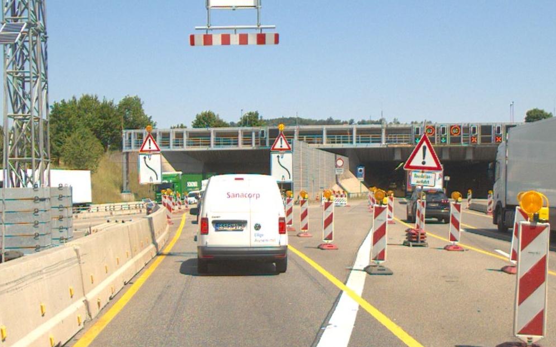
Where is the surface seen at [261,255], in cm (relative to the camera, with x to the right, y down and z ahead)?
(-31, 143, 1630)

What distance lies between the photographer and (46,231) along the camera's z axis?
60.5 ft

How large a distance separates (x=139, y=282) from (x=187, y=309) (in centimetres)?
368

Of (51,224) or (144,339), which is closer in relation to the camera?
(144,339)

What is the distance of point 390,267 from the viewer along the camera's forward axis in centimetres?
1812

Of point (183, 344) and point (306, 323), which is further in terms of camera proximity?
point (306, 323)

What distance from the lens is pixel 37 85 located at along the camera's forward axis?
19829mm

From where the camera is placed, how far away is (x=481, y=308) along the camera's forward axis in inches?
475

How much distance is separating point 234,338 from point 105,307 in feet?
10.2

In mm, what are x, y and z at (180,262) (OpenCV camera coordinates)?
(-2155, 1878, 19804)

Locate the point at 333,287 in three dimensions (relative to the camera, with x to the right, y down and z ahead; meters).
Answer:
(0.89, 1.75, 14.42)

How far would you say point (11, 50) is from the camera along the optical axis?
1987cm

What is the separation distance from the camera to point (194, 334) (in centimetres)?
991

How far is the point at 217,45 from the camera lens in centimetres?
2030

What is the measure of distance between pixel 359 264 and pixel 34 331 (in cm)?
1139

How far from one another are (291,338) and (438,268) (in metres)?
9.30

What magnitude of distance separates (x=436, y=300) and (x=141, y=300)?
4226mm

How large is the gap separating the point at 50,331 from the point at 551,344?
490 cm

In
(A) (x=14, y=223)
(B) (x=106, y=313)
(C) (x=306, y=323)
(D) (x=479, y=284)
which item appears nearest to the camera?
(C) (x=306, y=323)

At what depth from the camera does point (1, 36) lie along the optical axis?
17.6m

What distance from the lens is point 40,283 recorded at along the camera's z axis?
8514 mm

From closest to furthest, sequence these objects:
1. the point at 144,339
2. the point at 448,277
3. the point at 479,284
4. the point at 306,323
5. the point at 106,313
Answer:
1. the point at 144,339
2. the point at 306,323
3. the point at 106,313
4. the point at 479,284
5. the point at 448,277
